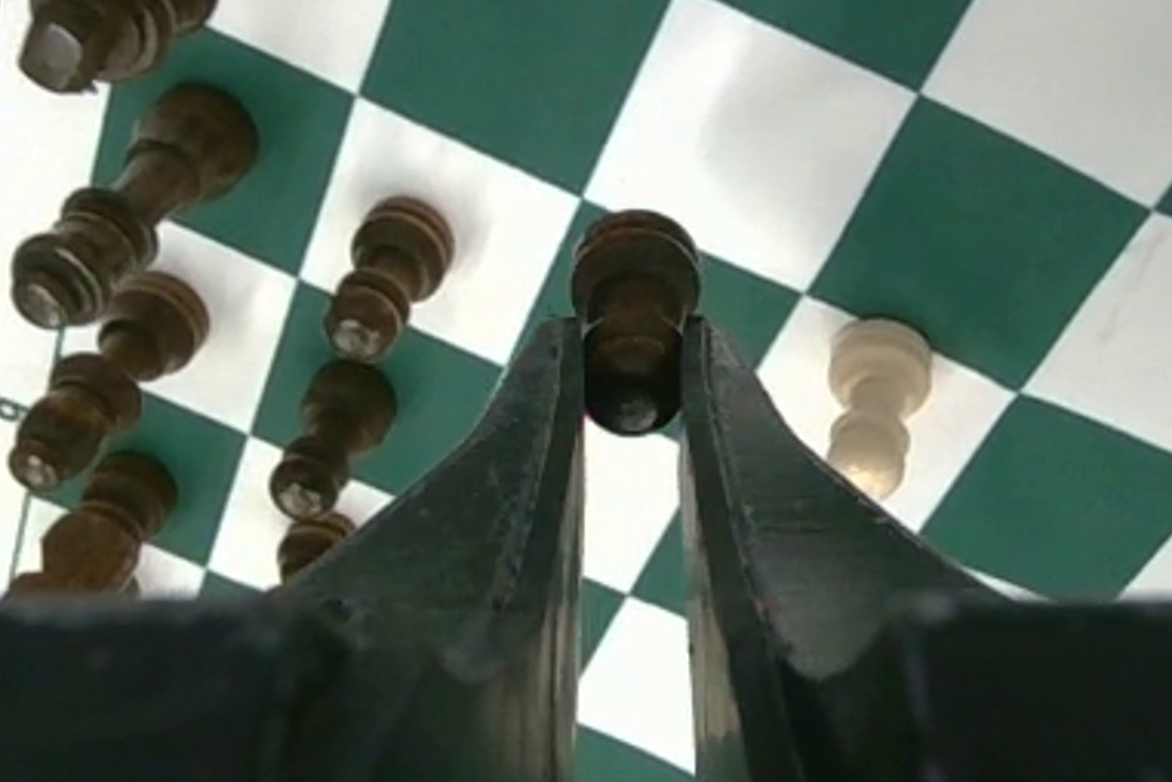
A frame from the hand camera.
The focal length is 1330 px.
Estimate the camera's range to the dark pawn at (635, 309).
From where the picture was taken, the dark pawn at (635, 309) is about 0.146 metres away.
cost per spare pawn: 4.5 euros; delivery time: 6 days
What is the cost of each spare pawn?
4.5 euros
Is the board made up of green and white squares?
Yes, the board has green and white squares.
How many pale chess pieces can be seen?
Just one
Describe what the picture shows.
A dark gripper holds a dark brown chess pawn over a green and white chessboard, with other chess pieces standing on the board.
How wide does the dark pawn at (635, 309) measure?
Edge to edge, the dark pawn at (635, 309) spans 0.011 metres.
